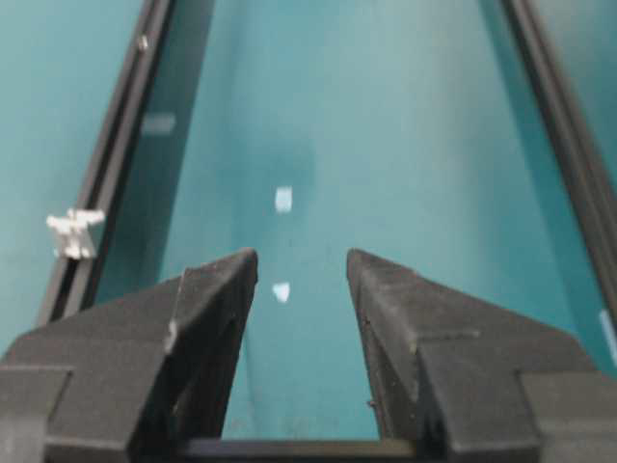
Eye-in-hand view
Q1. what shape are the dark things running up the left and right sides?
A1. long, straight and narrow

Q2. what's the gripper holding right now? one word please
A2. nothing

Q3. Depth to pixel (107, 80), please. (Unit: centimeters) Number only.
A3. 46.7

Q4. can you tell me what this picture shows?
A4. a dark two-fingered gripper is open over a smooth teal surface, with long dark bars on both sides and a small silvery fitting on the left one.

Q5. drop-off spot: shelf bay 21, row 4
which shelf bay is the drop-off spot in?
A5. it's in shelf bay 21.

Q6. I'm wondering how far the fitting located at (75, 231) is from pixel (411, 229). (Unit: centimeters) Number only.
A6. 20.5

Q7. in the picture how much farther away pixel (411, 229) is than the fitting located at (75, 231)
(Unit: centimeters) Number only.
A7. 9.3

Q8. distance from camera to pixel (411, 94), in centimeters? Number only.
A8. 48.6

